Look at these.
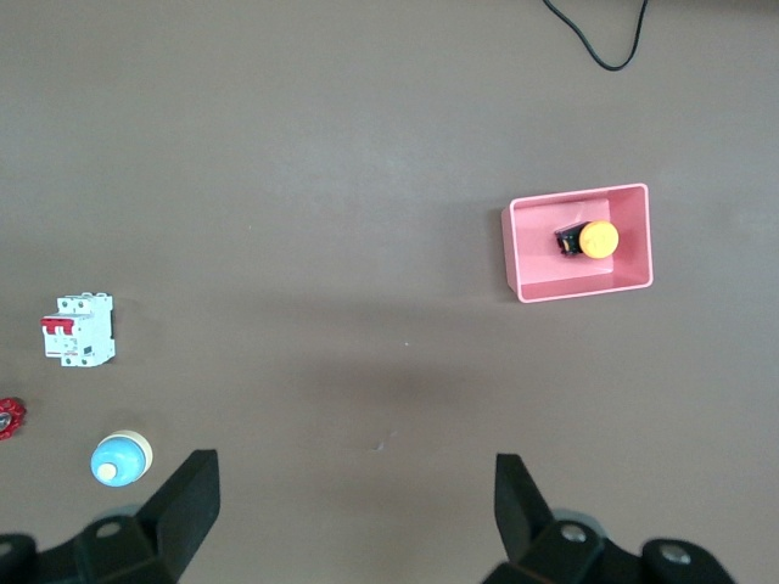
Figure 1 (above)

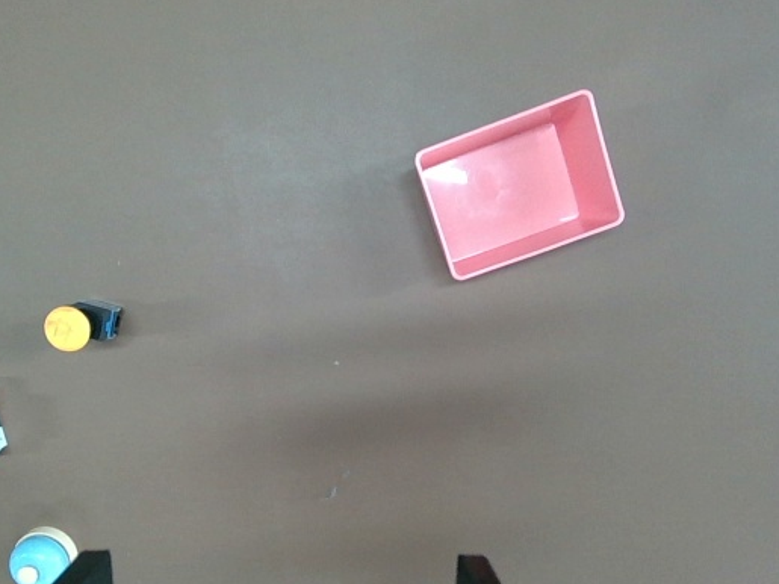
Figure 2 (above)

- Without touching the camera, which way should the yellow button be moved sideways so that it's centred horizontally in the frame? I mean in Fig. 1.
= left
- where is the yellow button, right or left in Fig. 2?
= left
